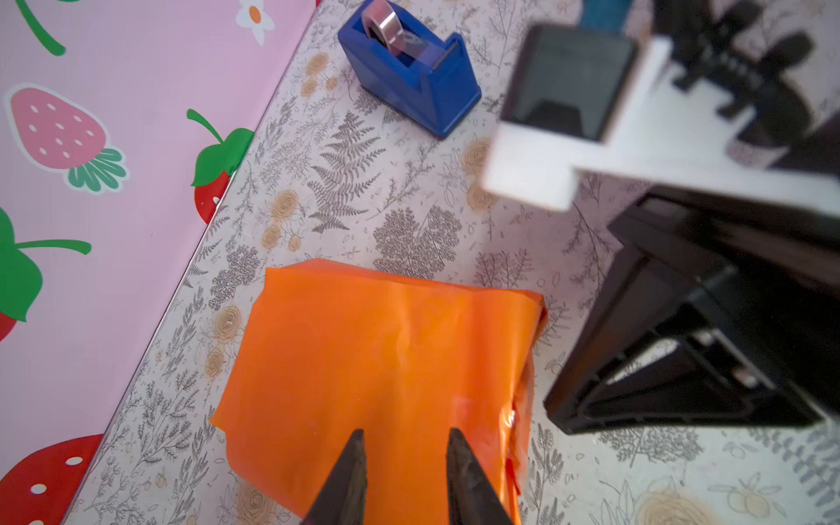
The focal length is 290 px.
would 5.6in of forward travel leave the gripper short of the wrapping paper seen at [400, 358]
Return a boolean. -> false
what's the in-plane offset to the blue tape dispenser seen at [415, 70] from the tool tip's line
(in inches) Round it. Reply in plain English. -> Jog 0in right and 5in up.
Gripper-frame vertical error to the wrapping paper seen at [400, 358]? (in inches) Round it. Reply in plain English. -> The gripper should go 1in down.
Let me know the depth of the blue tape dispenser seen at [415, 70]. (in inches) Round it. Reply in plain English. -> Its depth is about 11in.
